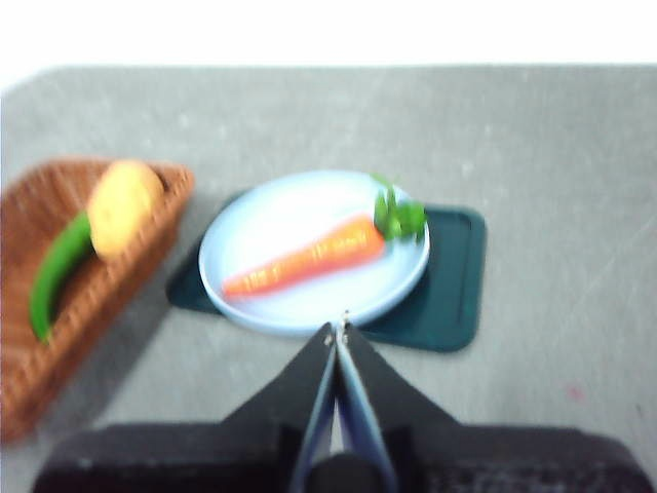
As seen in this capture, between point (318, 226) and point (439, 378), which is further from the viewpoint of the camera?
point (318, 226)

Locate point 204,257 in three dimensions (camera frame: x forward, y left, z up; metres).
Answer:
(0.397, 0.113, -0.011)

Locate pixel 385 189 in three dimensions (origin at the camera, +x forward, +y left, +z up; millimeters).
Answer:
(432, -46, 52)

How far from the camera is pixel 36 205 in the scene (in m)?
0.470

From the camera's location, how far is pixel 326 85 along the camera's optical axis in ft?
2.302

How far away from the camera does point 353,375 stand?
9.8cm

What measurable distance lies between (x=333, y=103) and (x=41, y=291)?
0.435m

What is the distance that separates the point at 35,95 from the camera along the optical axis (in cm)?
81.6

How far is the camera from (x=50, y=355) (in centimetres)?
30.8

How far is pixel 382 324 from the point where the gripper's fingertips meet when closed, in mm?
240

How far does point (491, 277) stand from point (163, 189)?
0.306 m

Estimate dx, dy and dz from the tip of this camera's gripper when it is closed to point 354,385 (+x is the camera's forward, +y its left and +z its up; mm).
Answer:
(-27, -3, 0)

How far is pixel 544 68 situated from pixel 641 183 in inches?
10.94

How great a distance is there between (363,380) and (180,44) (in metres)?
0.864

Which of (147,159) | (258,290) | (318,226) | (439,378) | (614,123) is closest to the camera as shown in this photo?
(439,378)

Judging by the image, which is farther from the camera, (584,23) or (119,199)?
(584,23)

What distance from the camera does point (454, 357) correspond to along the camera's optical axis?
33.6 centimetres

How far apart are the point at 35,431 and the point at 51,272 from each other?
13.2 cm

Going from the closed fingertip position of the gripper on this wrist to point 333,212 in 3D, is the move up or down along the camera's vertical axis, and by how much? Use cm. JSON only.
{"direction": "up", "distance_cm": 6.2}

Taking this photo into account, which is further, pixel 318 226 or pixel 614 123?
pixel 614 123

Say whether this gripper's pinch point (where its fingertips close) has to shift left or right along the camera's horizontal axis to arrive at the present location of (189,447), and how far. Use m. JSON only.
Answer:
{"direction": "left", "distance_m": 0.018}

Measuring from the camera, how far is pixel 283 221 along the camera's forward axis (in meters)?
0.453

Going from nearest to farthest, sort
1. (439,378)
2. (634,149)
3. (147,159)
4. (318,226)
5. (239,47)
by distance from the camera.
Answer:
1. (439,378)
2. (318,226)
3. (634,149)
4. (147,159)
5. (239,47)

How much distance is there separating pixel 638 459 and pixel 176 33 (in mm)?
858

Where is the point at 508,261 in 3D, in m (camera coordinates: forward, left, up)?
(0.399, -0.148, -0.014)

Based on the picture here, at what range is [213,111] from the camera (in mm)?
686

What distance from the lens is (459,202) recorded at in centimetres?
46.5
